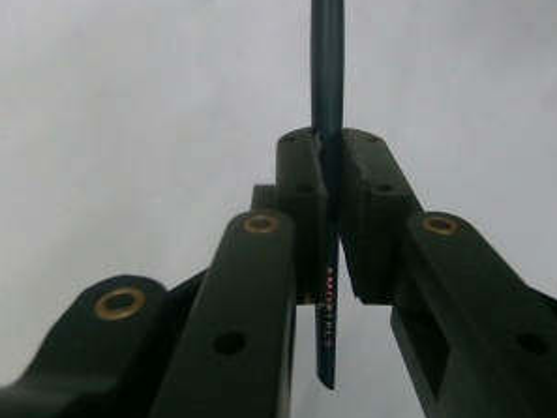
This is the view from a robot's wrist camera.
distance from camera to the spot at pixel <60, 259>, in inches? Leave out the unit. 6.8
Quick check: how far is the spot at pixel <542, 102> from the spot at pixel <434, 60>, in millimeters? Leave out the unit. 66
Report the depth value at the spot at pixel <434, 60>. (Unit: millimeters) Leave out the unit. 213
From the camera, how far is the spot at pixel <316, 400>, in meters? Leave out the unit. 0.168
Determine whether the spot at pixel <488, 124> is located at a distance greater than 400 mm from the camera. no
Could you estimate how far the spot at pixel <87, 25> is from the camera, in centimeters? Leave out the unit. 19.7
